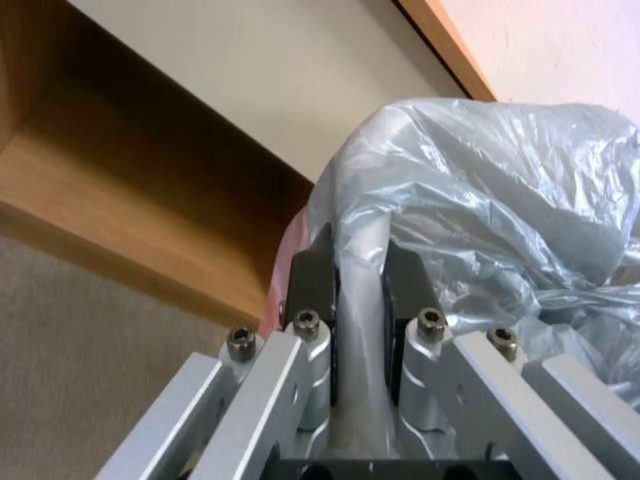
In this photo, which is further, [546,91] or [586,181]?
[546,91]

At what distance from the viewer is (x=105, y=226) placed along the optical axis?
0.40 meters

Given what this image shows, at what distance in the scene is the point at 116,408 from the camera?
38.3 centimetres

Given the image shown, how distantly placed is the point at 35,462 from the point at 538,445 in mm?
440

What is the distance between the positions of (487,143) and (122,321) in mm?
454

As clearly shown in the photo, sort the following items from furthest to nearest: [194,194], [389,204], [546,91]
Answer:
1. [546,91]
2. [194,194]
3. [389,204]

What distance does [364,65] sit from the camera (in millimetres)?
268

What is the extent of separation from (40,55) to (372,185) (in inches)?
17.13

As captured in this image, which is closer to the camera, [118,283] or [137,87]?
[118,283]

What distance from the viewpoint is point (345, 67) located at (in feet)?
0.88

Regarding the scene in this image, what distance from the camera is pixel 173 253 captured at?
17.45 inches

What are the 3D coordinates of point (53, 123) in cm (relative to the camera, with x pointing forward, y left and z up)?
(40.8, 33.9, 11.1)

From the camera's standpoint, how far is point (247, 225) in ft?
1.82

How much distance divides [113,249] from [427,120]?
39.5cm

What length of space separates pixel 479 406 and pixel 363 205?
66 millimetres

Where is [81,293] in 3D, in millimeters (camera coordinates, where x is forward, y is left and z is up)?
(409, 303, -51)

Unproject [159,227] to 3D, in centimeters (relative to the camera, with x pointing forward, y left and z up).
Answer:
(44.5, 22.0, 1.2)

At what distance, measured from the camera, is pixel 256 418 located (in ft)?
0.22

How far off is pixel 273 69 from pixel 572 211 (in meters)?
0.22

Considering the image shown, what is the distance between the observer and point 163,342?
44.7 cm

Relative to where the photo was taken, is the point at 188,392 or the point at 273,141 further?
the point at 273,141

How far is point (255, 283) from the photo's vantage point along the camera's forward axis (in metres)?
0.51

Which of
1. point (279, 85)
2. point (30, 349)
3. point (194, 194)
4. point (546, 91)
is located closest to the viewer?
point (279, 85)
